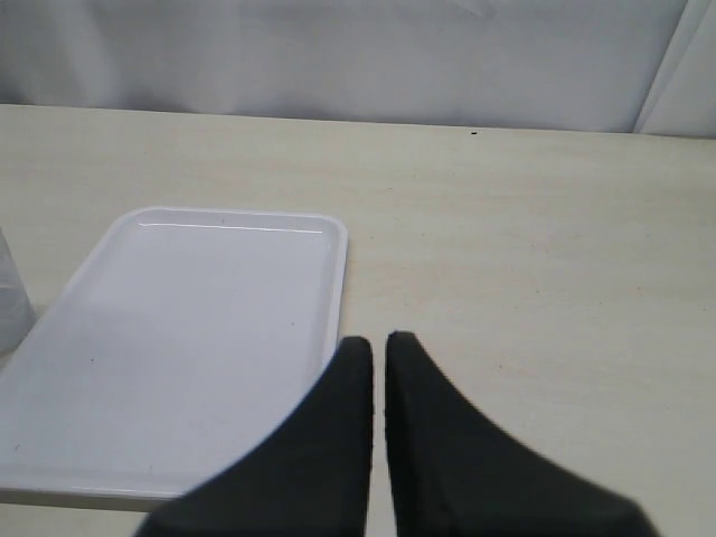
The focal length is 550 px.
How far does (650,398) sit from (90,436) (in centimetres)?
34.8

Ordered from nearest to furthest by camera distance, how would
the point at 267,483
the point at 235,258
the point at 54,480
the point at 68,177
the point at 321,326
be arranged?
the point at 267,483, the point at 54,480, the point at 321,326, the point at 235,258, the point at 68,177

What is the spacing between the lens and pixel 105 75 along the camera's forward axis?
2.380 feet

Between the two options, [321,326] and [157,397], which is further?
[321,326]

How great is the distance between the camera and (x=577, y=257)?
1.598ft

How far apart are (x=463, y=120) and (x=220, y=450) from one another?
528 mm

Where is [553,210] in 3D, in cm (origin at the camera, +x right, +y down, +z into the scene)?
(19.5, -3.4, 55.0)

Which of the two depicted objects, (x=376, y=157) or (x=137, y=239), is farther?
(x=376, y=157)

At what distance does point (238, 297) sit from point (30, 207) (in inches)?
9.95

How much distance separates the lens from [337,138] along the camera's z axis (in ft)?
2.23

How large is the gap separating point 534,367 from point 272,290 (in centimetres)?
20.2

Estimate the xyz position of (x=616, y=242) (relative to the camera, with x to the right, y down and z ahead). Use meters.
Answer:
(0.238, -0.003, 0.508)

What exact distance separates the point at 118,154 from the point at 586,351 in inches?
20.55

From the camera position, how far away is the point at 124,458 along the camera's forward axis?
313mm

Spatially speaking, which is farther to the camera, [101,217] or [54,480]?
[101,217]

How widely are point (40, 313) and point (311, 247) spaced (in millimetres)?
212

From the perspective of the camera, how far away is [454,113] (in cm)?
70.8

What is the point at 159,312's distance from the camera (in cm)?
41.2

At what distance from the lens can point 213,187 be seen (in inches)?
22.49

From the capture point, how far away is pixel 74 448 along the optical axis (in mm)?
317

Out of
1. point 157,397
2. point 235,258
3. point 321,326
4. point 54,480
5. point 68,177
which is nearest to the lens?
point 54,480

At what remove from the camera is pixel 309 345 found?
38.9cm

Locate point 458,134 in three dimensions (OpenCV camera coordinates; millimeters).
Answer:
(128, -139, 697)
